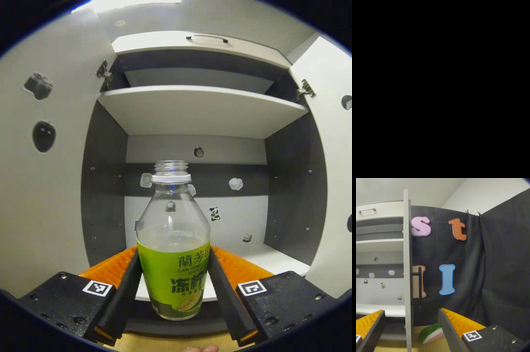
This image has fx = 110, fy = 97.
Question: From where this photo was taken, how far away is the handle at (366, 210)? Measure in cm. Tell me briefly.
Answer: Close to 44.3 cm.

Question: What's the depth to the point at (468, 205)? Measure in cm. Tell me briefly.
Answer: The point at (468, 205) sits about 137.6 cm away.

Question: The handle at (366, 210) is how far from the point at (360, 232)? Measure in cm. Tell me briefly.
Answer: approx 27.2 cm

